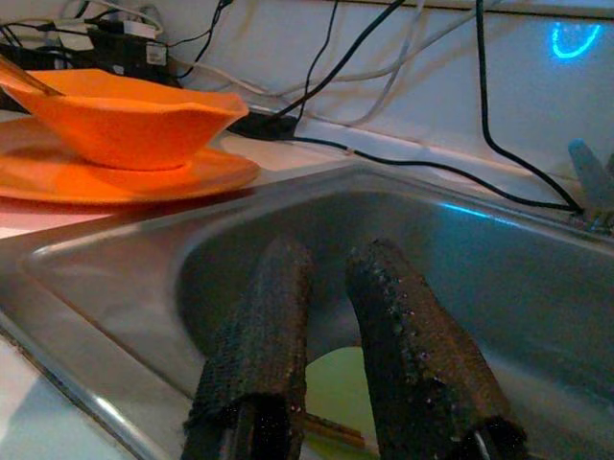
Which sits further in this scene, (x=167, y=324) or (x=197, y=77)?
(x=197, y=77)

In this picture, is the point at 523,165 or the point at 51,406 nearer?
the point at 51,406

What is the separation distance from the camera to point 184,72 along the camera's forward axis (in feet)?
2.315

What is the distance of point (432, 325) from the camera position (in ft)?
0.220

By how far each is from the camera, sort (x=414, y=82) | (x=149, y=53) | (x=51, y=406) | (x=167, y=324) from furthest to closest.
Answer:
1. (x=149, y=53)
2. (x=414, y=82)
3. (x=167, y=324)
4. (x=51, y=406)

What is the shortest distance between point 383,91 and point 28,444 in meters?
0.521

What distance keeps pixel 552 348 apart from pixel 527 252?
10.5cm

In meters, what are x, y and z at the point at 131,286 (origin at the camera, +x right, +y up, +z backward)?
(-0.079, -0.027, -0.172)

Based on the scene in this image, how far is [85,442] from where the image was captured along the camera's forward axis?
0.103 m

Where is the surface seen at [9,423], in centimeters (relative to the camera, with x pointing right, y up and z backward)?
(-8.3, -5.4, -10.6)

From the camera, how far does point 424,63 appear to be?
0.486 meters

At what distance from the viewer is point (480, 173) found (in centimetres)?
48.1

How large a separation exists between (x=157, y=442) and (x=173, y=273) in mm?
102

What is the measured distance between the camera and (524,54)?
429 millimetres

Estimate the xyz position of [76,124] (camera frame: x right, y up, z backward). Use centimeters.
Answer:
(-15.9, 7.1, -26.1)

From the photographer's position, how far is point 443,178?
1.650ft

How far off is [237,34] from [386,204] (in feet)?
1.335

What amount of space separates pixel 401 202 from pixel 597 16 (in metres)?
0.274

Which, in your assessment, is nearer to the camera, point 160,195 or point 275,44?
point 160,195

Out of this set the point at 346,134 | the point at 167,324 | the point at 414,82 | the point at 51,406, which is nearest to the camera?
the point at 51,406

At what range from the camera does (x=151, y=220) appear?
0.771ft

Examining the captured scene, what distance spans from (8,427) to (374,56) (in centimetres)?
52.7

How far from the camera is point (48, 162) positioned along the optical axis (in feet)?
0.972
